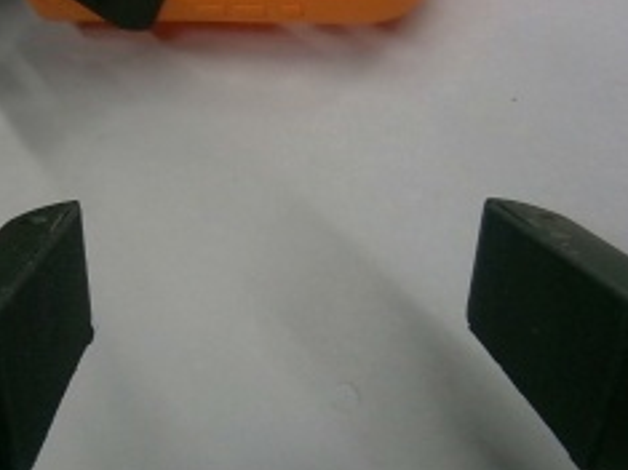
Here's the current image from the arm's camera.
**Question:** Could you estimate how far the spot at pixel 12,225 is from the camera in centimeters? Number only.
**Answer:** 8.7

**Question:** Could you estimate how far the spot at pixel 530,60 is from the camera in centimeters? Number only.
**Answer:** 16.9

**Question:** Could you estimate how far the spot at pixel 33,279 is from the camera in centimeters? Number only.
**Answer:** 7.5

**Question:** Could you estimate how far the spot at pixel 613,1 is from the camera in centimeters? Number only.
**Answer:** 17.2

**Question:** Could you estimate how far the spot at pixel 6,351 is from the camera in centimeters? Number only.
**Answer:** 6.7

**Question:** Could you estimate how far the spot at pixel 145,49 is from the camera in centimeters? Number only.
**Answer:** 21.5

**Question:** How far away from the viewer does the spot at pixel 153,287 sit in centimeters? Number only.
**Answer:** 16.3

